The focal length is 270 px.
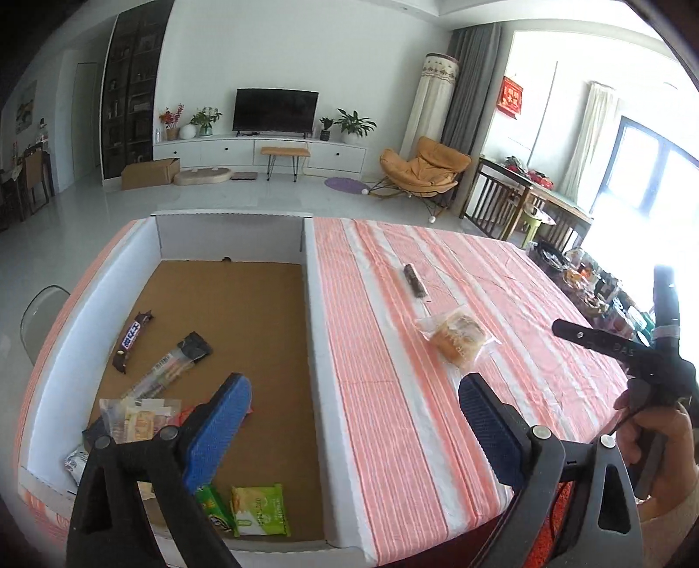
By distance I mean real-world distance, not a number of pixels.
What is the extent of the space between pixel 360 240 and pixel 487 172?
2.284m

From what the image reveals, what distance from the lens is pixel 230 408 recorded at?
87 mm

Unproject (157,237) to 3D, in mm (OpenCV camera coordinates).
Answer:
(-349, -112, 381)

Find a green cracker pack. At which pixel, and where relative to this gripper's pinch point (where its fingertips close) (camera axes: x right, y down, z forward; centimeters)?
(261, 509), offset (-8.1, 15.2, 4.6)

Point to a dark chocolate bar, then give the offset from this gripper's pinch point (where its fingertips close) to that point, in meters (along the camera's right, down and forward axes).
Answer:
[132, 335], offset (-0.300, 0.013, 0.144)

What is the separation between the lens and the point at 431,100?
214.3 centimetres

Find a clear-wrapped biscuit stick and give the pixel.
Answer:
(173, 367)

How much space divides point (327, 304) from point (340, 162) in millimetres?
2643

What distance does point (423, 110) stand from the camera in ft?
7.433

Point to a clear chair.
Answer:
[42, 315]

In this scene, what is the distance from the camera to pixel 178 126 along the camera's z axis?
2.000 m

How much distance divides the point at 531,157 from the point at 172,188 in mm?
3775

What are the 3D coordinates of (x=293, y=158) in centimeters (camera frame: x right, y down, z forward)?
(-60.2, -143.8, 242.4)

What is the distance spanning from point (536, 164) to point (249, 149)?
3195 mm

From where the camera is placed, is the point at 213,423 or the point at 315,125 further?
the point at 315,125

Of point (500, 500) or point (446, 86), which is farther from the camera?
point (446, 86)

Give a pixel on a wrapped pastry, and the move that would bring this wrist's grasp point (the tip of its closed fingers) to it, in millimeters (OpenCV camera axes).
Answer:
[459,335], offset (152, 15, 232)

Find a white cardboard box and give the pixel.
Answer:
[317, 315]

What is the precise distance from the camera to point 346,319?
1.330ft

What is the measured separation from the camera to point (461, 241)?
2.463 ft

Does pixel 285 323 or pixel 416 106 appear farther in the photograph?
pixel 416 106

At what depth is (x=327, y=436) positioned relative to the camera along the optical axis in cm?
17.0

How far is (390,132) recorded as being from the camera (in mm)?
2606
